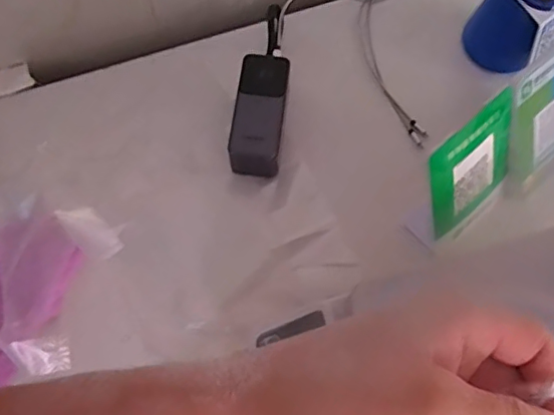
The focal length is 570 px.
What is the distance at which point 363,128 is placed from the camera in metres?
0.663

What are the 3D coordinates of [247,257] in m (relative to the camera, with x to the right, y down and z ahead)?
(-0.031, 0.052, 0.596)

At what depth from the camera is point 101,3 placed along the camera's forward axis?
70.0 centimetres

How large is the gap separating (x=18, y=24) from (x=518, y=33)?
571 millimetres

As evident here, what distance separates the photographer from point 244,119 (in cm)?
61.1

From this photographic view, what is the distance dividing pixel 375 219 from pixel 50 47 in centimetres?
45.9

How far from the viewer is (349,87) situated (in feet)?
2.266

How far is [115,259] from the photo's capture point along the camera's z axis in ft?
1.956

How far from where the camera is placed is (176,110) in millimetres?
682

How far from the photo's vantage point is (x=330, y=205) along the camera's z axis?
613 millimetres

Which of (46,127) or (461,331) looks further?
(46,127)

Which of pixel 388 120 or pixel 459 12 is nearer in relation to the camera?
pixel 388 120

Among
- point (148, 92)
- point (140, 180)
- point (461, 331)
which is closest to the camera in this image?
point (461, 331)

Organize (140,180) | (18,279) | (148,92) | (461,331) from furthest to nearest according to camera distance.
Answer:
1. (148,92)
2. (140,180)
3. (18,279)
4. (461,331)

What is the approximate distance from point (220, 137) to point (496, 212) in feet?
1.055

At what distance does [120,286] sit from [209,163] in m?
0.166

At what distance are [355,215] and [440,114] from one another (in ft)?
0.554

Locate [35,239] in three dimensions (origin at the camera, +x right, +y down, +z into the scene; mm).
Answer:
(-240, 32, 569)

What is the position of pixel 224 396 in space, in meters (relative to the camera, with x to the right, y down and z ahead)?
(-0.020, 0.072, 0.215)

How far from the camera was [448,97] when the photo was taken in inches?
26.40

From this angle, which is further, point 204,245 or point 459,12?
point 459,12

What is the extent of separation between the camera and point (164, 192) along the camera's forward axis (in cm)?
61.9

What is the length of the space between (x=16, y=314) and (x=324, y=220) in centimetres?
31.9
